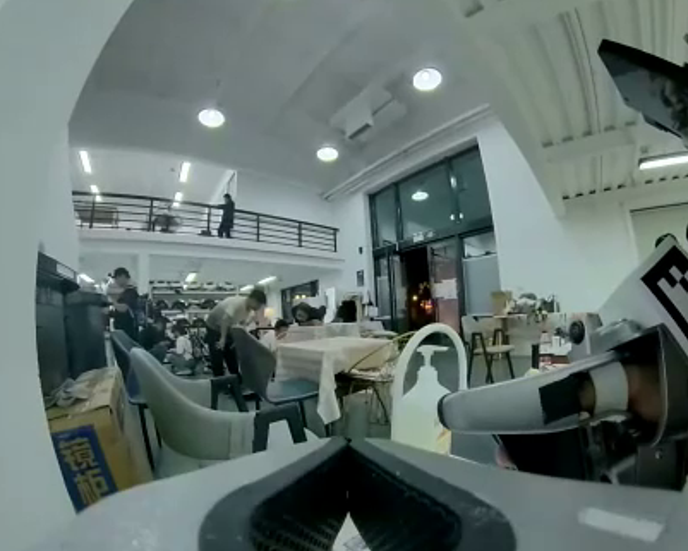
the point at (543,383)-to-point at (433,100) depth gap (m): 4.58
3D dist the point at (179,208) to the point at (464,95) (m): 6.17
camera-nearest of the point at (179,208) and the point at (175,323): point at (175,323)
